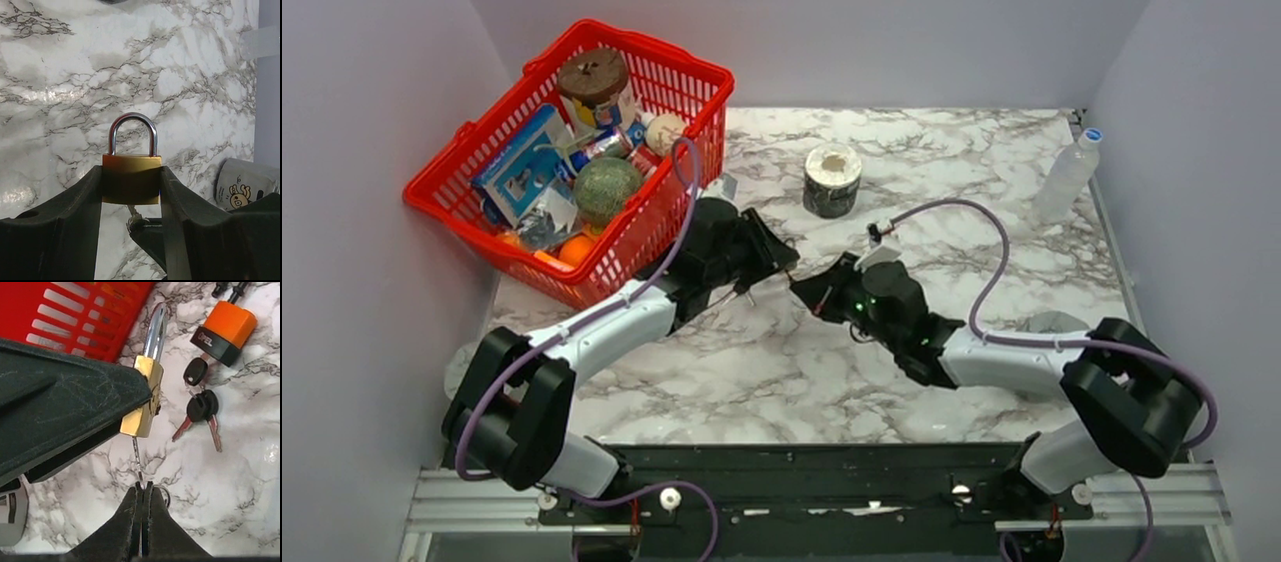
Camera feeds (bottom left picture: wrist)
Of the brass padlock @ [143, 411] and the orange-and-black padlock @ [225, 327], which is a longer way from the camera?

The orange-and-black padlock.

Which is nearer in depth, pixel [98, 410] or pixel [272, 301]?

Pixel [98, 410].

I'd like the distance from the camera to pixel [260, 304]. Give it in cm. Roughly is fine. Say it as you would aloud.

Twenty-eight centimetres.

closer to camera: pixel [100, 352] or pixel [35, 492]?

Pixel [100, 352].

